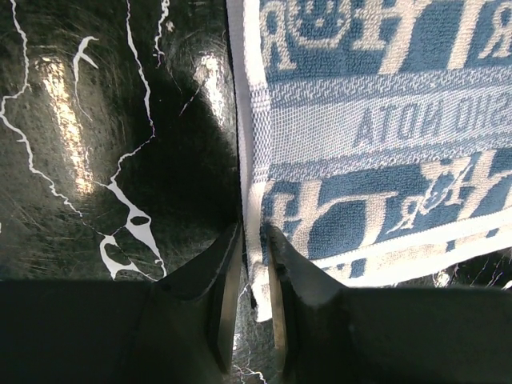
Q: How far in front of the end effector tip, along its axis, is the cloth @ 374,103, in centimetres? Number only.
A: 4.1
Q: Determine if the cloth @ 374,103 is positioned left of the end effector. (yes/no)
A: No
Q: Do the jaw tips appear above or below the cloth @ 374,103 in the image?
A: Below
